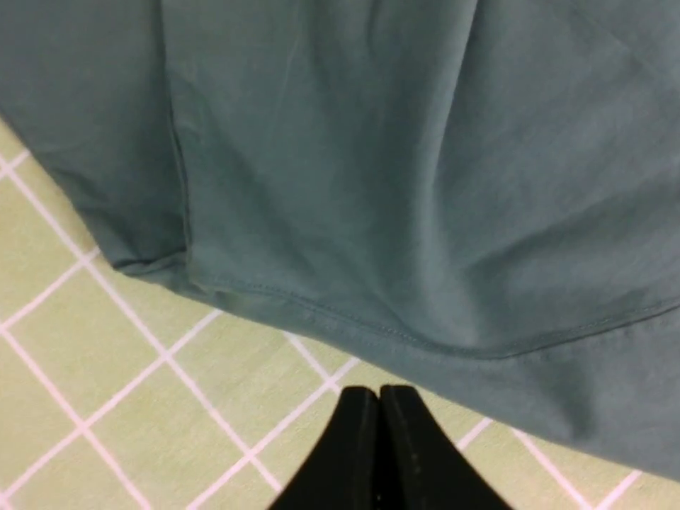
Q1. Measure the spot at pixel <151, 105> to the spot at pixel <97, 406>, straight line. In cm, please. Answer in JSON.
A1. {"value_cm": 12.3}

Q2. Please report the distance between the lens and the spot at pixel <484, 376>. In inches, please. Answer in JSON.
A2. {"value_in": 9.3}

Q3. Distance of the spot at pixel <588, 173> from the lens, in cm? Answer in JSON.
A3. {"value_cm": 24.6}

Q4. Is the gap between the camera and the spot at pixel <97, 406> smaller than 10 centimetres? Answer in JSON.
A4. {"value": false}

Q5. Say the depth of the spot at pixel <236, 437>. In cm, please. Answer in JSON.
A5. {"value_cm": 24.6}

